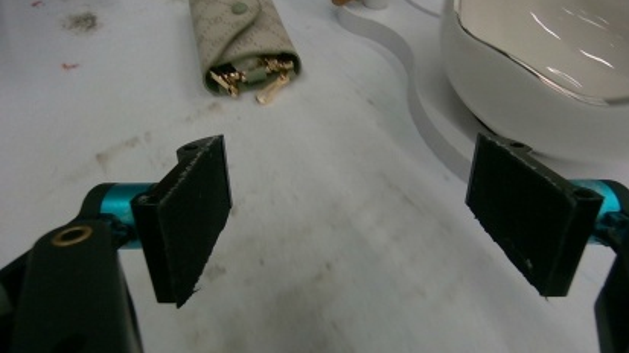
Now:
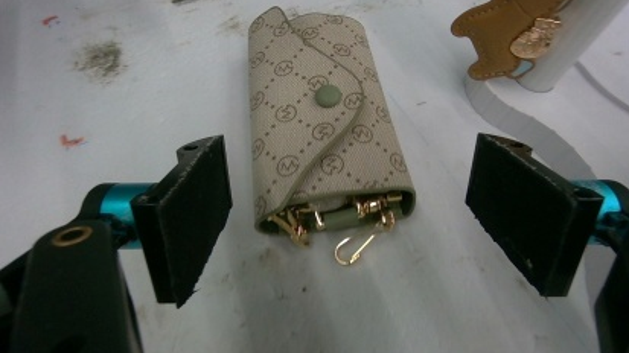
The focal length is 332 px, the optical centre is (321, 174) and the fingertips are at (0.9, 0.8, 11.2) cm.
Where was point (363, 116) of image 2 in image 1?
[263, 19]
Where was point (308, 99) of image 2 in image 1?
[228, 13]
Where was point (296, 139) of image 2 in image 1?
[222, 30]
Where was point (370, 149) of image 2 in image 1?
[268, 34]
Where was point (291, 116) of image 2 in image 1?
[219, 21]
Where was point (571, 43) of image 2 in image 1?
out of view
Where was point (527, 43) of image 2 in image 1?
out of view
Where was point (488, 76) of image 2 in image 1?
[343, 2]
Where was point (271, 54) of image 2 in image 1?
out of view
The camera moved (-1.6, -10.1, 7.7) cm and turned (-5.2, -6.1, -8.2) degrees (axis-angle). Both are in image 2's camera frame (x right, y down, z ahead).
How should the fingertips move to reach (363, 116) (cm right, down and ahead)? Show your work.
Match in image 1: (263, 19)
Lens distortion: small
Corrected for the turn = (263, 19) rotated by (5.2, 6.1, 8.2) degrees = (323, -22)
Parallax in y = -22 - 116 = -138 px
Pixels from centre = -22 - 174 = -196 px
Depth = (focal length × move down - pixels from centre × move ahead) / parallax = (332 × (-10.1) - (-196) × 7.7) / (-138) = (-3353.2 - (-1509.2)) / (-138) = -1844 / (-138) = 13.4 cm
Right of the camera = (x - centre x) × depth / focal length = (363 - 321) × 13.4 / 332 = 1.7 cm
Down from the camera = (y - centre y) × depth / focal length = (116 - 174) × 13.4 / 332 = -2.3 cm
Offset = (right, down, depth) - fingertips = (1.7, -2.3, 13.4) - (0.9, 0.8, 11.2) = (0.8, -3.1, 2.2) cm
If I closed now, would that point be between the fingertips? no
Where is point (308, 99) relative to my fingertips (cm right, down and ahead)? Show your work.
Match in image 1: (228, 13)
Lens distortion: small
Corrected for the turn = (228, 13) rotated by (5.2, 6.1, 8.2) degrees = (288, -32)
Parallax in y = -32 - 99 = -131 px
Pixels from centre = -32 - 174 = -206 px
Depth = (focal length × move down - pixels from centre × move ahead) / parallax = (332 × (-10.1) - (-206) × 7.7) / (-131) = (-3353.2 - (-1586.2)) / (-131) = -1767 / (-131) = 13.5 cm
Right of the camera = (x - centre x) × depth / focal length = (308 - 321) × 13.5 / 332 = -0.5 cm
Down from the camera = (y - centre y) × depth / focal length = (99 - 174) × 13.5 / 332 = -3.0 cm
Offset = (right, down, depth) - fingertips = (-0.5, -3.0, 13.5) - (0.9, 0.8, 11.2) = (-1.4, -3.8, 2.3) cm
If I closed now, would that point be between the fingertips? no
